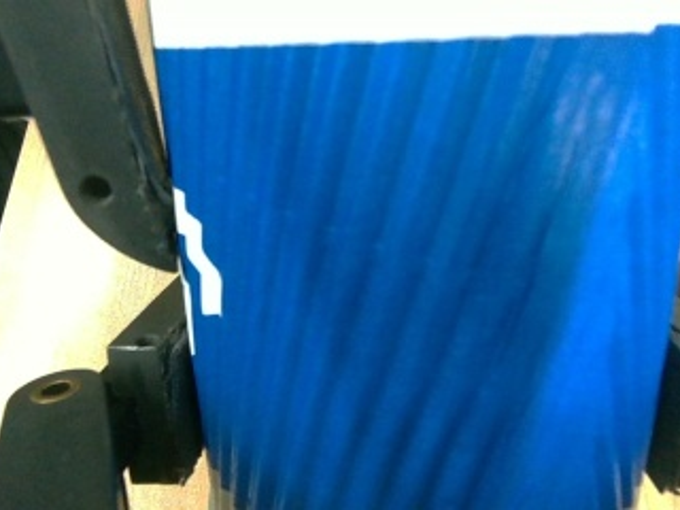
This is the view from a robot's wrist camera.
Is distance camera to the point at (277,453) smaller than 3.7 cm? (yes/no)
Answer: no
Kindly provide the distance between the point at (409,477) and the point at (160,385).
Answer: 3.6 cm
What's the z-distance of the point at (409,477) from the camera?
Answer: 6.0 cm
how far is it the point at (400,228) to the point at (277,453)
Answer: 3.7 cm
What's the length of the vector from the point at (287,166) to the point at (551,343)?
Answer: 3.5 cm
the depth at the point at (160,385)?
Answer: 6.5 cm
